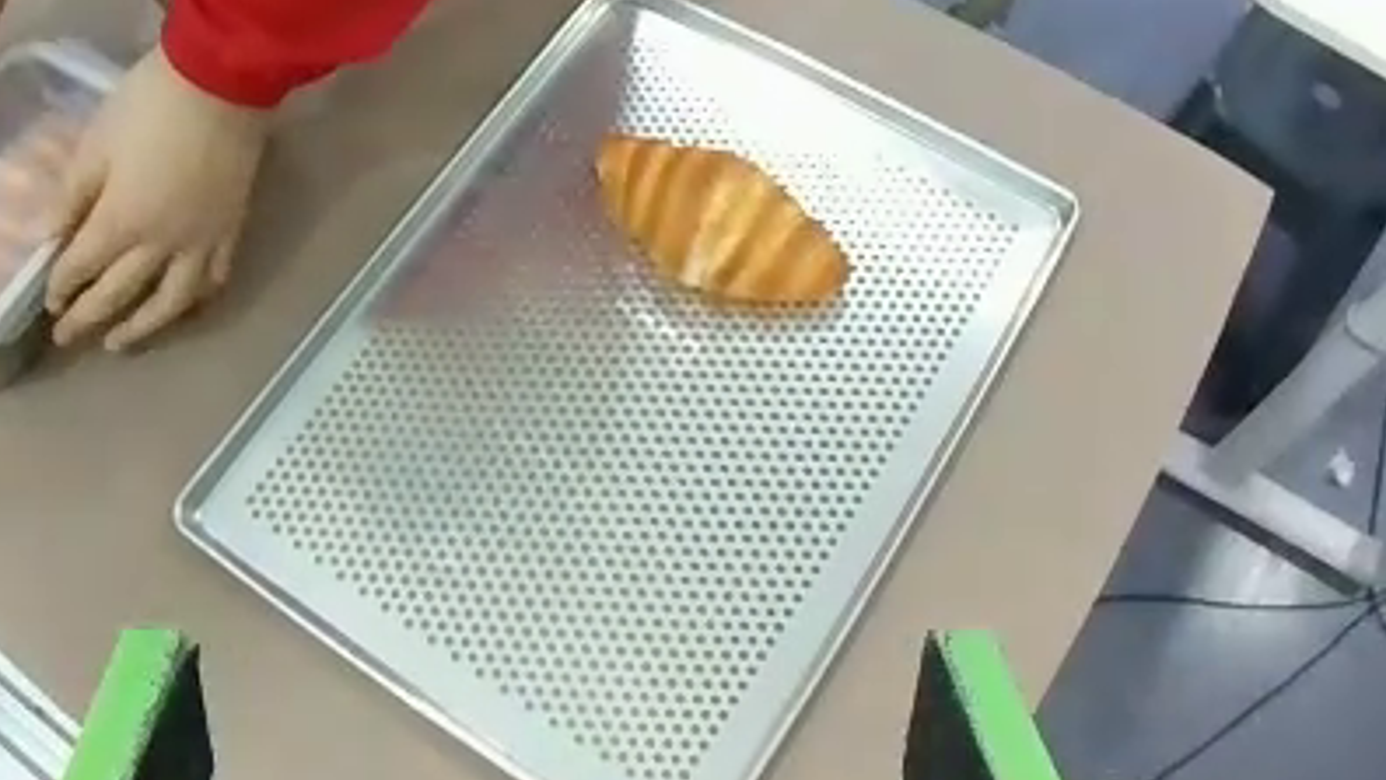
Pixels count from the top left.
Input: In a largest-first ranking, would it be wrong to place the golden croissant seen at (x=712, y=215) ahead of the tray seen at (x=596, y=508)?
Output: yes
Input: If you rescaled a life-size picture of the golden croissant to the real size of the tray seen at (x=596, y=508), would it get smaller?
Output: no
